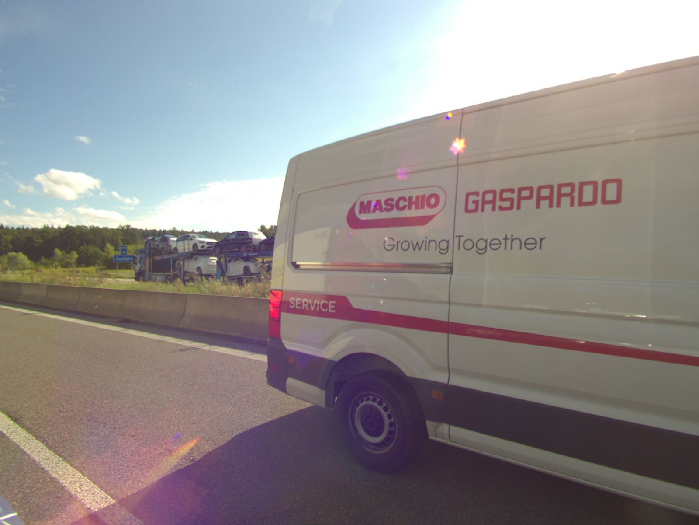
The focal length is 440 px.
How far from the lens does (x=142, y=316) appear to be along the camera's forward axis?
39.4ft

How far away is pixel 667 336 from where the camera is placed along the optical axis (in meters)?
2.20

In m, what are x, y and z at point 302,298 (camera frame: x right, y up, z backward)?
(-0.40, -0.29, -3.61)

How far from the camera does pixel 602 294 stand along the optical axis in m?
2.37

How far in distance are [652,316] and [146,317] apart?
1208cm

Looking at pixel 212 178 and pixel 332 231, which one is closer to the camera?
pixel 332 231

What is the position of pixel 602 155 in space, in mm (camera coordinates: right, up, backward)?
(1350, 555, -2443)

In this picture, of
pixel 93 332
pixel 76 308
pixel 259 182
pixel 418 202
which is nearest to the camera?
pixel 418 202

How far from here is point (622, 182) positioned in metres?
2.35

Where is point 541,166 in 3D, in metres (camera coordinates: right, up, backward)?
(1.11, 0.55, -2.62)

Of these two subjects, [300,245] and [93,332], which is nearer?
[300,245]

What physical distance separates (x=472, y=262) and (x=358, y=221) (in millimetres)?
948

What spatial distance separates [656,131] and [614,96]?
0.30 meters

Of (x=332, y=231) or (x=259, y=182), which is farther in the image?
(x=259, y=182)

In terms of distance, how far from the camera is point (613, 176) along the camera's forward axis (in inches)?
94.0

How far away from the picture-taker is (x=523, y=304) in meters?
2.60

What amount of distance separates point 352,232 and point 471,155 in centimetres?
103

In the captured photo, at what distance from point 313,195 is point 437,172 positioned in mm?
1114

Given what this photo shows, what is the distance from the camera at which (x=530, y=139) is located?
8.82ft

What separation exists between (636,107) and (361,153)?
1747 millimetres

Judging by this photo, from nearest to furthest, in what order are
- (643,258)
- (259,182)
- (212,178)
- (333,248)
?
1. (643,258)
2. (333,248)
3. (259,182)
4. (212,178)

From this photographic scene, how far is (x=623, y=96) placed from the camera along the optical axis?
2429mm

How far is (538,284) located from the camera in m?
2.56
